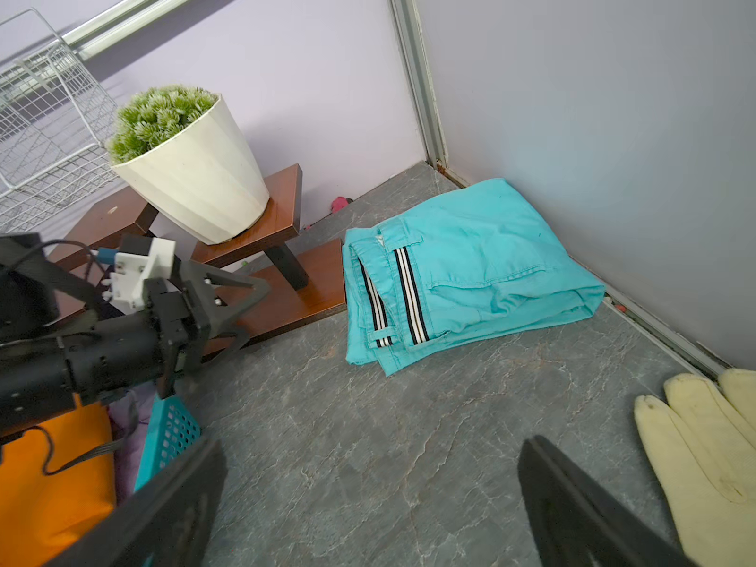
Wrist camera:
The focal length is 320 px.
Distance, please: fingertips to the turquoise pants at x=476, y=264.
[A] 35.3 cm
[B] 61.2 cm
[A] 35.3 cm
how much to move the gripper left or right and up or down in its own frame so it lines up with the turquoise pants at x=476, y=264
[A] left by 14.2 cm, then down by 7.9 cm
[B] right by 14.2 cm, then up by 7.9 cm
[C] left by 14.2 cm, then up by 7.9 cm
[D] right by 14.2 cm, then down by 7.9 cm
[D] right by 14.2 cm, then down by 7.9 cm
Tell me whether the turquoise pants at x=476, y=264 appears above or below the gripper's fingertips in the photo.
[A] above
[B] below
[A] above
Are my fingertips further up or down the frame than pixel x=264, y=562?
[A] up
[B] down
[A] up
